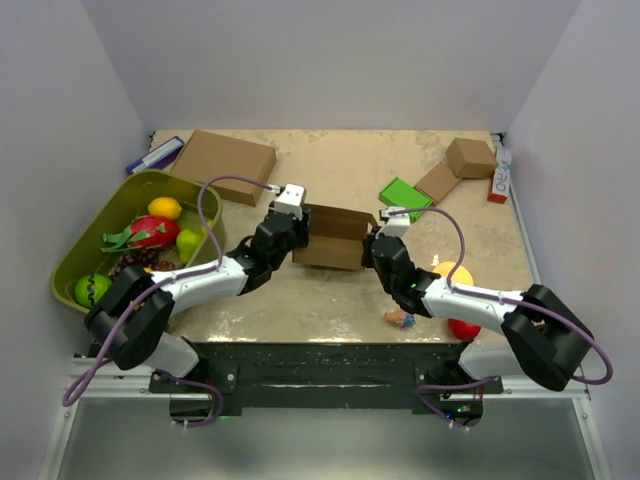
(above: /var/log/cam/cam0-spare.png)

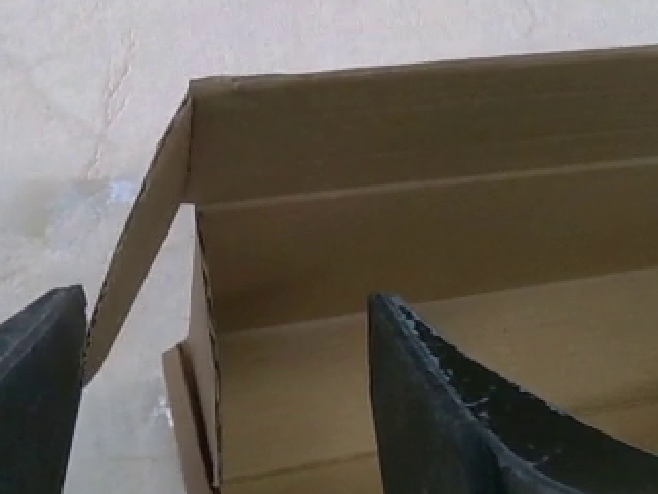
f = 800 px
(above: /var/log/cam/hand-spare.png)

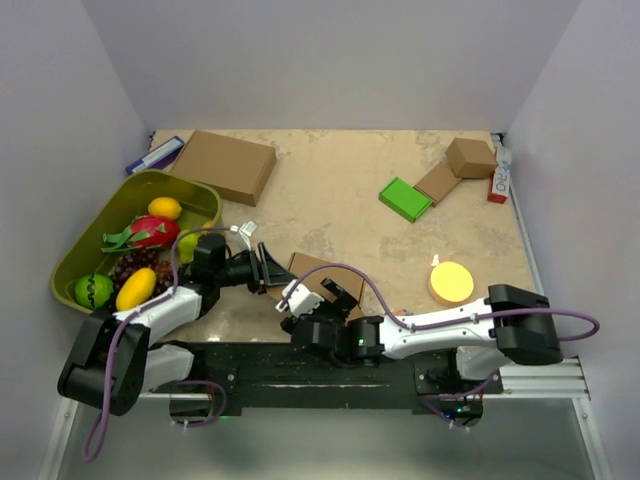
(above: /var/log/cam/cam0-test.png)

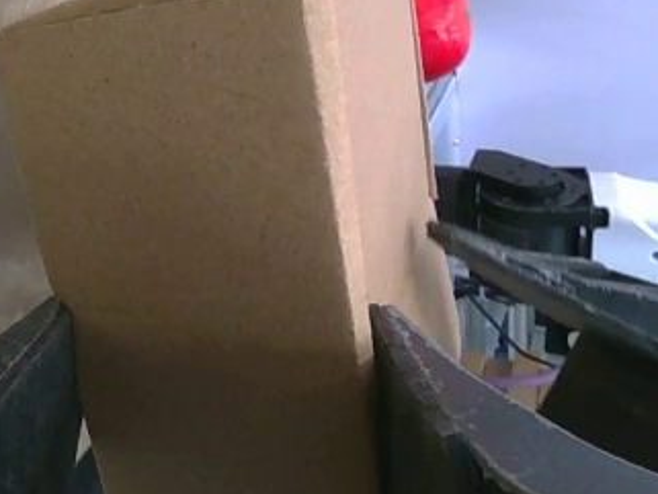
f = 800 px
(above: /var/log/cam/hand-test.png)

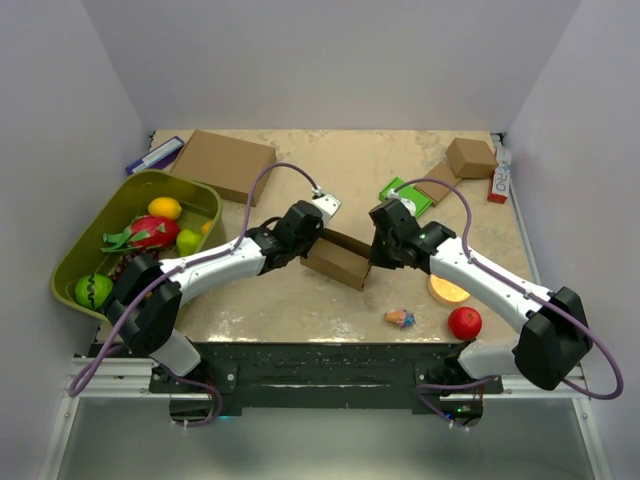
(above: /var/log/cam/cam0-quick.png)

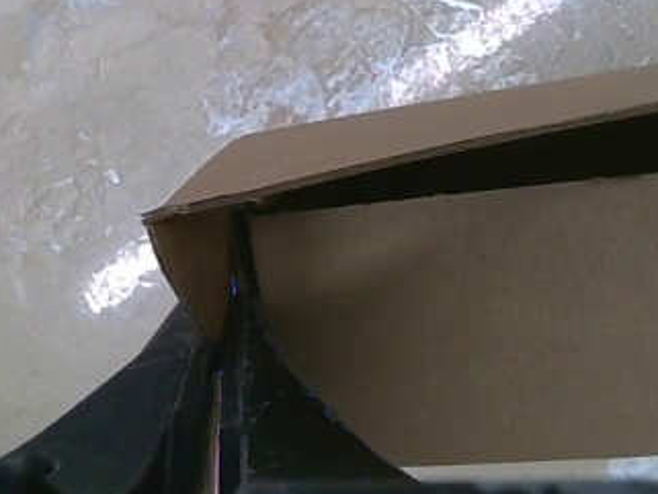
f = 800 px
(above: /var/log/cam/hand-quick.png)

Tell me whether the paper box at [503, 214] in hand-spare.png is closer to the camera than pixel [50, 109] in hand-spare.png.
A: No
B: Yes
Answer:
B
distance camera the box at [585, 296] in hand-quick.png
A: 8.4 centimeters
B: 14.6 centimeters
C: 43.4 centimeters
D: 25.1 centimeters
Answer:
B
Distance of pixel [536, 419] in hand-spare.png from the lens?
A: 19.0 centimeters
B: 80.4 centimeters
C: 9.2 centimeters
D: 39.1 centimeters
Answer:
C
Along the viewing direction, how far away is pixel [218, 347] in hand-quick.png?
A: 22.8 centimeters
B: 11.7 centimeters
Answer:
B
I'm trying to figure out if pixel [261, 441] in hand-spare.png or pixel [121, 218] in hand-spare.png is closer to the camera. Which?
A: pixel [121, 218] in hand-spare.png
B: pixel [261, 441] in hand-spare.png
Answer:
B
